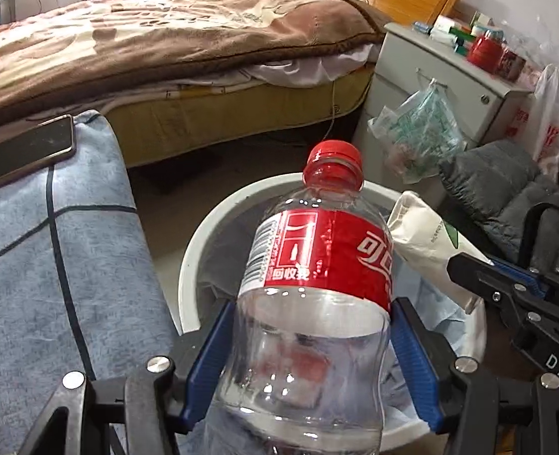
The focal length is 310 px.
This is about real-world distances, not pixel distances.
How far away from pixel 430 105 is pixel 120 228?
732mm

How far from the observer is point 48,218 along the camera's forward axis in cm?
20.5

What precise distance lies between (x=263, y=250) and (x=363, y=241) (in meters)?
0.037

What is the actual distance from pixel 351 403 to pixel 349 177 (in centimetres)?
10.2

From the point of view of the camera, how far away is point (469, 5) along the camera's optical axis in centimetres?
79.1

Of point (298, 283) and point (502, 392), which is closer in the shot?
point (502, 392)

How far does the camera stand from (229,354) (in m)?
0.105

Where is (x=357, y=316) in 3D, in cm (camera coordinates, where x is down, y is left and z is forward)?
(2.9, -2.5, 9.6)

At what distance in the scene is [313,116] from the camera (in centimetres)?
85.6

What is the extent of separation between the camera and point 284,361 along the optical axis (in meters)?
0.091

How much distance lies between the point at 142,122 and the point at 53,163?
0.397 m

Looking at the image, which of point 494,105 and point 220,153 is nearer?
point 494,105

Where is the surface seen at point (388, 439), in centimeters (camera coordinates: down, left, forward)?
(12.7, -6.2, 14.4)

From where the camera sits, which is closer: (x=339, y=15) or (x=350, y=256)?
(x=350, y=256)

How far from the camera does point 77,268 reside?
0.613ft

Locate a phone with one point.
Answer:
[21, 157]

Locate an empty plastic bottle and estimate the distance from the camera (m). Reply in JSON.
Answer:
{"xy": [315, 310], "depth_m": 0.096}

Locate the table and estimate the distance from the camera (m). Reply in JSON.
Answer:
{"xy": [64, 280], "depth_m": 0.180}

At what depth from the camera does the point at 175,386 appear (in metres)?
0.072

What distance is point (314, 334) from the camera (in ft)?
0.306
